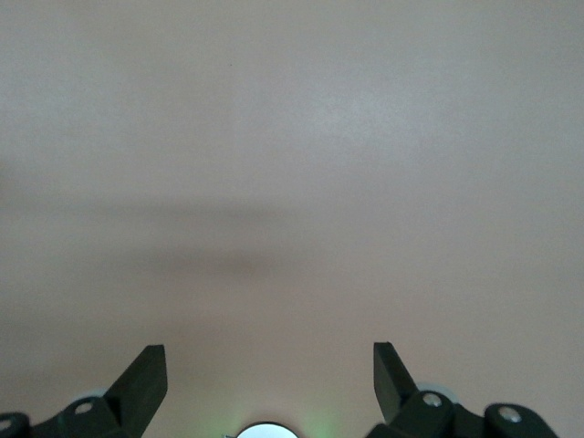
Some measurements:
what is distance between the surface at column 104, row 48 and the surface at column 67, row 149
(Unit: cm) Round it. Number only. 18
what is distance between the surface at column 151, row 94 and the surface at column 320, row 400
(Unit: cm) Round it. Number only. 63
what is distance between the surface at column 484, row 14 and the surface at column 258, row 305
(Unit: cm) Round it. Number only. 61
Which is nearer to us in this shot, the surface at column 320, row 400 or the surface at column 104, row 48? surface at column 104, row 48
how far away is the surface at column 67, row 149 from the camera in this shot
(Unit: cm) Round it. Number only. 60
